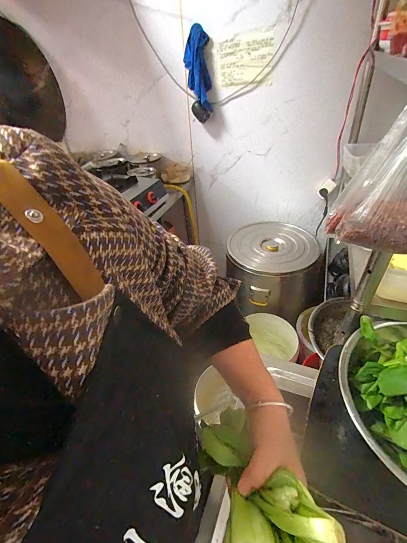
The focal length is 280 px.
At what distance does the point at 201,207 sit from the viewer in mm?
1757

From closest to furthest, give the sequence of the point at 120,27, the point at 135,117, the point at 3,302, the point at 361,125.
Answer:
the point at 3,302 → the point at 361,125 → the point at 120,27 → the point at 135,117

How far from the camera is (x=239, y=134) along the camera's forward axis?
1.493 m

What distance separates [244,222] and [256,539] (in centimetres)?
154.9

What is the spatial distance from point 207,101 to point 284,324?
3.888ft

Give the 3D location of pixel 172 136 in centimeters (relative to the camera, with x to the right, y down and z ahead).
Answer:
(-17.3, -76.4, 158.8)

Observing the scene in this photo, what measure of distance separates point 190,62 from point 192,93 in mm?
126

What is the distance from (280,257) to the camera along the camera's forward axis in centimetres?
140.0

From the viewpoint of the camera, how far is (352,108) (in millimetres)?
1265

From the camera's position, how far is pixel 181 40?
129.5 centimetres

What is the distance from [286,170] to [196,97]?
604 mm

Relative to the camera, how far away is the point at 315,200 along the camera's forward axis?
1515 mm

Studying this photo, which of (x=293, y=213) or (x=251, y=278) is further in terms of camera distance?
(x=293, y=213)

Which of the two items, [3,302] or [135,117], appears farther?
[135,117]

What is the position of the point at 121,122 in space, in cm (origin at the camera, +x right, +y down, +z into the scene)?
(-47.5, -86.8, 163.1)

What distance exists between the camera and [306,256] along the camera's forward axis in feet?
4.698

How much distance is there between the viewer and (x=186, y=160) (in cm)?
163.1

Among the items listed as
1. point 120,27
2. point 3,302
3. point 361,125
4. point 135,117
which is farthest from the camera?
point 135,117

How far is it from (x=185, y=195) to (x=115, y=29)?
2.833 feet

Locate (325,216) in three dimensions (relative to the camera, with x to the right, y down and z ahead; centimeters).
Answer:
(66.1, -29.5, 151.6)

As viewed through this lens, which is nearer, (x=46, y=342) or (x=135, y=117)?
(x=46, y=342)

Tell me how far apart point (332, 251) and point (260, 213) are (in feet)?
1.688

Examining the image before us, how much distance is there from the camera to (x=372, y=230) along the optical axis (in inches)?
17.82
